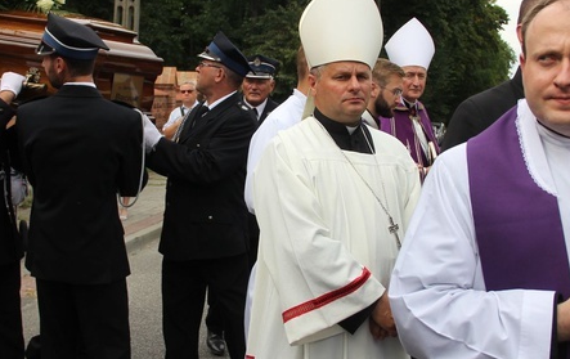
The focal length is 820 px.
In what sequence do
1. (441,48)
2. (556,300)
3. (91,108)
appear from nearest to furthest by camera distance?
(556,300) → (91,108) → (441,48)

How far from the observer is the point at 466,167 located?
7.28ft

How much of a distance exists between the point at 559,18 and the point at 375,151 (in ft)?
3.55

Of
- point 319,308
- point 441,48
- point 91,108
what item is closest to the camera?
point 319,308

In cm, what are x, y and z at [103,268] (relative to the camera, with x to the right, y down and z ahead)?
(-84, 41, 377)

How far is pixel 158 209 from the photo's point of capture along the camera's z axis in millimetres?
12213

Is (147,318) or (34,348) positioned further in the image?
(147,318)

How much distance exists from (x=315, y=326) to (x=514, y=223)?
854mm

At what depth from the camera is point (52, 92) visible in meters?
4.19

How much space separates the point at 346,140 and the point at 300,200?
36cm

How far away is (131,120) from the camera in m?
3.86

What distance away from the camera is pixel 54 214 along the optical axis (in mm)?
3739

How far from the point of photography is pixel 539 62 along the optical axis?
85.4 inches

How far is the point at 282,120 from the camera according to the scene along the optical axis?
447 centimetres

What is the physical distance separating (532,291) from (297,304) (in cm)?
90

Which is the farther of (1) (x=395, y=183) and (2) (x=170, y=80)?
(2) (x=170, y=80)

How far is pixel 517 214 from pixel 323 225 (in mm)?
824

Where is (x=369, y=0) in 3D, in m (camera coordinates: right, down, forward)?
(0.34, -0.71, 3.30)

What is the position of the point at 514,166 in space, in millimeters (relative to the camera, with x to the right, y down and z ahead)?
(587, -34, 2182)

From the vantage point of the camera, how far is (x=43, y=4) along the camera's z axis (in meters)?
4.42

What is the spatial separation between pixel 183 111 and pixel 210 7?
20.6 metres

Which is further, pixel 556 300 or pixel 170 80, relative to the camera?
pixel 170 80

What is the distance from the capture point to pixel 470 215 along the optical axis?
2.17 m
